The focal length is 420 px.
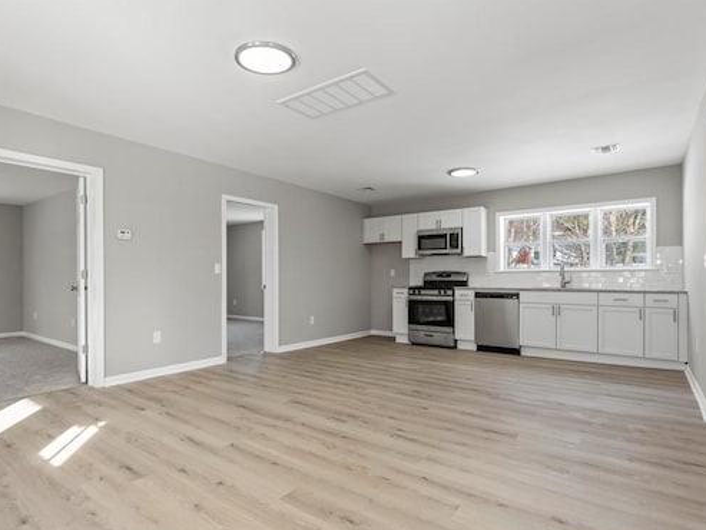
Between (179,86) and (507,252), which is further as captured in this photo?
(507,252)

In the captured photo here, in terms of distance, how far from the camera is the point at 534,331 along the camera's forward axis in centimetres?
557

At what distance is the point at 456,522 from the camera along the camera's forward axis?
1735 millimetres

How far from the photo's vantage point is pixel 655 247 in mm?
5404

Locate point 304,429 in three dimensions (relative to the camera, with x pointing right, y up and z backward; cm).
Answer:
(-33, -110, -279)

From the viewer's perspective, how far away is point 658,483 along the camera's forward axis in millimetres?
2096

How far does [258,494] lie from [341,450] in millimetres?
640

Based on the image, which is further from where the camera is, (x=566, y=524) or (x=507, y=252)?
(x=507, y=252)

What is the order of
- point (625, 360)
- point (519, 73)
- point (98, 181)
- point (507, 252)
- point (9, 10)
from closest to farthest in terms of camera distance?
point (9, 10)
point (519, 73)
point (98, 181)
point (625, 360)
point (507, 252)

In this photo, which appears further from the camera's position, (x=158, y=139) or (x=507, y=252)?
(x=507, y=252)

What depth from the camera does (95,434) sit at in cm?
263

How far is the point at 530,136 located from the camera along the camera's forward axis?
4.15 meters

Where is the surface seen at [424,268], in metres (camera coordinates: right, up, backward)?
(1.20, -0.07, -7.21)

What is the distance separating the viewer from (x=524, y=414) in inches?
124

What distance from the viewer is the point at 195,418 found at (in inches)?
117

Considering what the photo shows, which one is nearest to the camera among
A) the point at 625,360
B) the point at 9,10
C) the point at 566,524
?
the point at 566,524

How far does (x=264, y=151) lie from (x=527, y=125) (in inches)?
102

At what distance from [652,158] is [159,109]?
17.1 feet

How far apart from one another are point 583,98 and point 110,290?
14.4 ft

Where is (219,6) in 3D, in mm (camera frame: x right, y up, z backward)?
(-676, 1302, -2141)

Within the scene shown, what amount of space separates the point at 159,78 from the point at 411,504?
3.01m

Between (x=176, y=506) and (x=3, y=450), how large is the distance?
1387mm

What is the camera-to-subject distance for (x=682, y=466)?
2298mm
